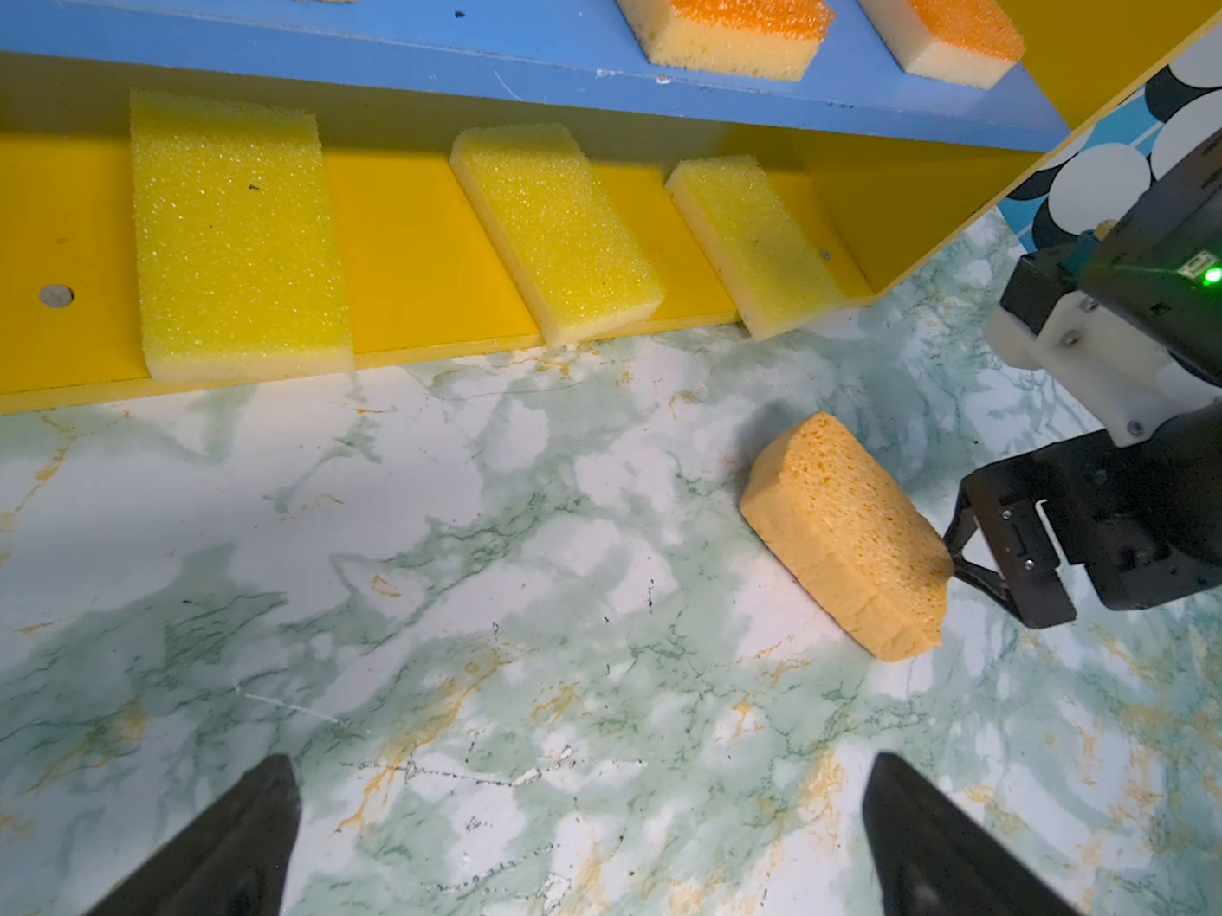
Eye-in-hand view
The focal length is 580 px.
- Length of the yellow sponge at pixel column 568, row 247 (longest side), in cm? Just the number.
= 11.9
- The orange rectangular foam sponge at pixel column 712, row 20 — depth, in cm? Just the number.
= 17.5
